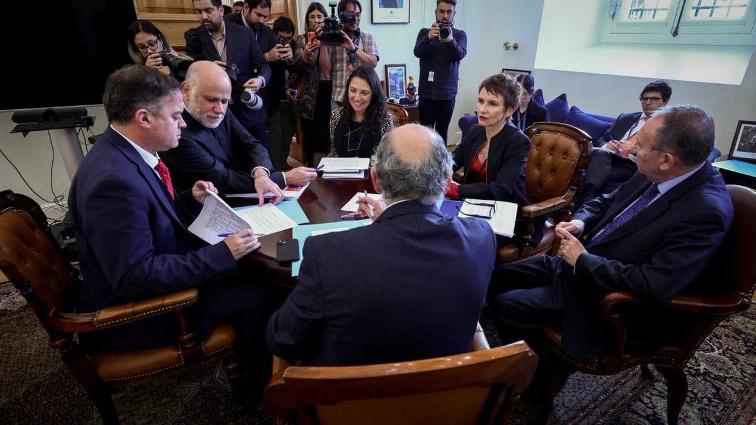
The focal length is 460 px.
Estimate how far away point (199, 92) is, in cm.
213.5
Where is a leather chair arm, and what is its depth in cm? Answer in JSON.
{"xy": [122, 313], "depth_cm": 145.3}
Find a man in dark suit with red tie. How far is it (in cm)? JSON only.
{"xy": [154, 226], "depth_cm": 160.2}
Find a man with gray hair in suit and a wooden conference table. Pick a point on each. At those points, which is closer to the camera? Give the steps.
Man with gray hair in suit: pixel (392, 269), depth ≈ 112.9 cm
Wooden conference table: pixel (315, 211), depth ≈ 197.1 cm
Depths: 112.9 < 197.1
Closer to the camera: man with gray hair in suit
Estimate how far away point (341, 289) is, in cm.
113.0
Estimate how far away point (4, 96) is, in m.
2.944
